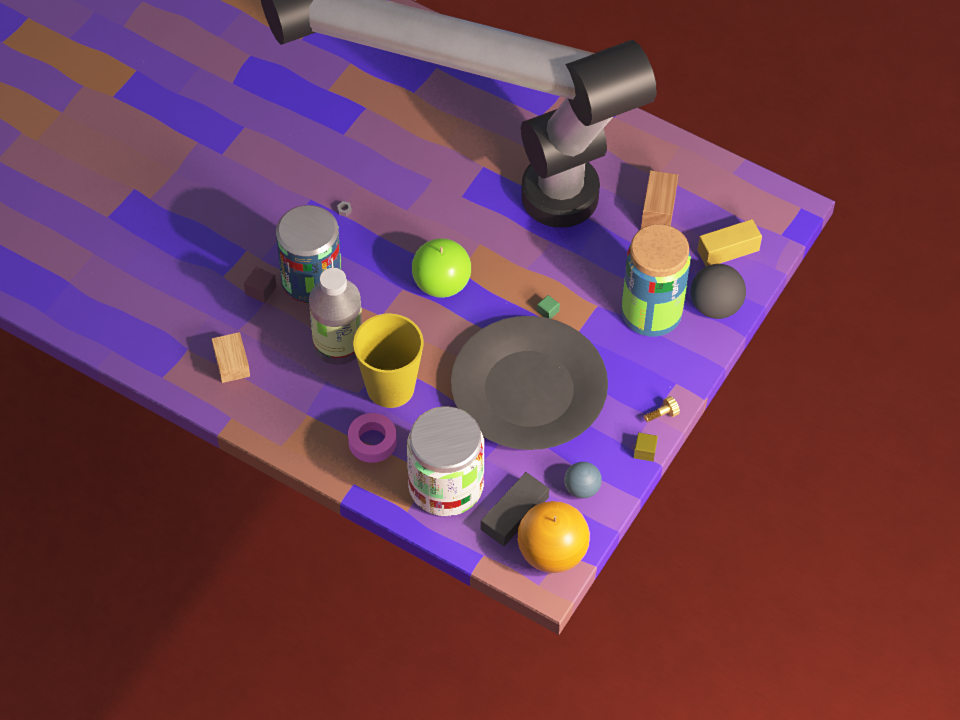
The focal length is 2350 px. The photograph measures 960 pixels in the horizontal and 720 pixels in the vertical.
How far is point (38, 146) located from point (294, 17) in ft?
1.500

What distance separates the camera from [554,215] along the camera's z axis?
9.482 ft

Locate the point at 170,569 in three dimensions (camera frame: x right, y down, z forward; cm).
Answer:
(-48.9, 33.1, 370.8)

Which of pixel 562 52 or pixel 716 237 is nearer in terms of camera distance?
pixel 562 52

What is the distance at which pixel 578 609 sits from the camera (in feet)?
12.063

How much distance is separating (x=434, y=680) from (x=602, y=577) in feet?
1.042

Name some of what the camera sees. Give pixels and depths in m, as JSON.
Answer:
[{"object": "ball", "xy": [583, 480], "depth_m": 2.680}, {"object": "plate", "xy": [530, 382], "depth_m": 2.791}]

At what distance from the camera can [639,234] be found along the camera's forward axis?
2.738 metres

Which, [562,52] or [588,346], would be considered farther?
[588,346]

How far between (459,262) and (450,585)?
1000mm

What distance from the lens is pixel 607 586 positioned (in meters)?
3.698

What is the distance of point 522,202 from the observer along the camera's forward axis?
2929mm

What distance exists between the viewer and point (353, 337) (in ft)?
9.090

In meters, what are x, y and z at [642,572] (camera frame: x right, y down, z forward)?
(0.257, 0.336, 3.712)

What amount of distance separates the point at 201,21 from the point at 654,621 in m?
1.213

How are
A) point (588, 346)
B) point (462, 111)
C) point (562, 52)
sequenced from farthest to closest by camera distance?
point (462, 111) > point (588, 346) > point (562, 52)

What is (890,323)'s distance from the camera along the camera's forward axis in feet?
13.008

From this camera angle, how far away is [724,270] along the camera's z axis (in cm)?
280.5
